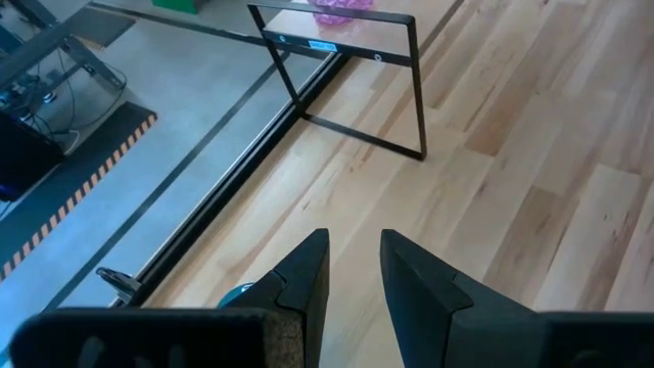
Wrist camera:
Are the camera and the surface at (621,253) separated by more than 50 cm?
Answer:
no
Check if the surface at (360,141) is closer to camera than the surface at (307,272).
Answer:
no
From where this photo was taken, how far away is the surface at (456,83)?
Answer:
45.0 cm
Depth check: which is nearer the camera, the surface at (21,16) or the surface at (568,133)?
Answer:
the surface at (568,133)
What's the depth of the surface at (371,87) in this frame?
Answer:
49.5 cm
